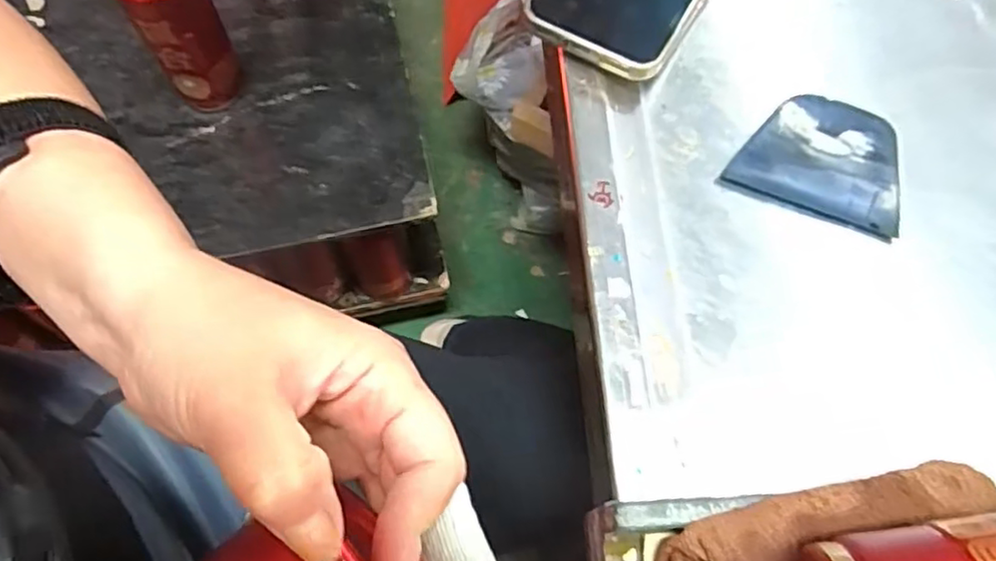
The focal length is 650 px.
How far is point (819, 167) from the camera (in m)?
0.304
